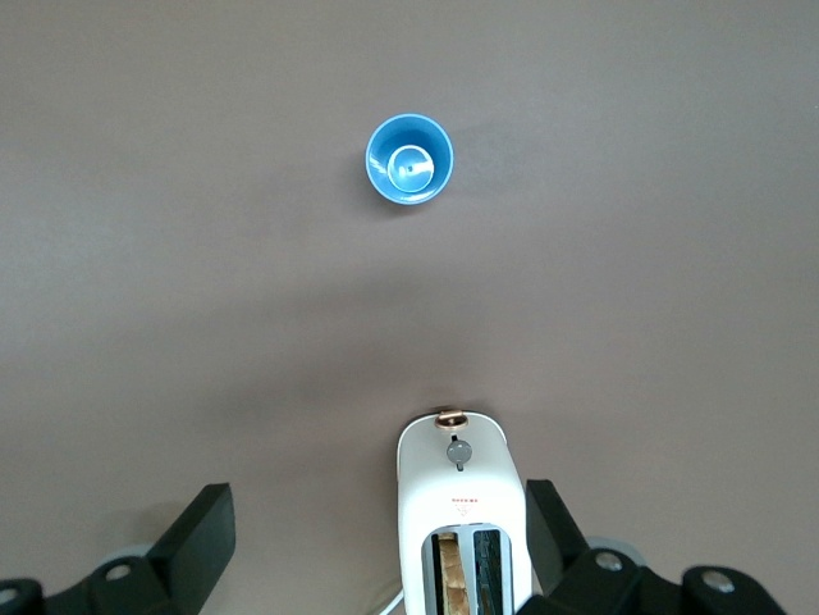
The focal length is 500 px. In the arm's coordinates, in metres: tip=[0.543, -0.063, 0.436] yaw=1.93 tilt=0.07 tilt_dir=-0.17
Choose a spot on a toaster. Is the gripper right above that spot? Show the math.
Toaster: pixel (461, 514)
Spot straight below the gripper: (412, 294)
Error right in the picture ~ 0.048 m
Error up in the picture ~ -0.193 m
Picture right, in the arm's axes = (cos(yaw), sin(yaw)) = (cos(1.93), sin(1.93)) = (-0.352, 0.936)
Picture up, in the arm's axes = (-sin(yaw), cos(yaw)) = (-0.936, -0.352)
Move = error right * picture right + error up * picture up = 0.048 * (-0.352, 0.936) + (-0.193) * (-0.936, -0.352) = (0.164, 0.113) m
Goal = tip + move = (0.543, -0.063) + (0.164, 0.113) = (0.707, 0.050) m
Distance to move = sqrt(0.164**2 + 0.113**2) = 0.199 m
Lined up (within 0.02 m)? 0.199 >= 0.02, so no
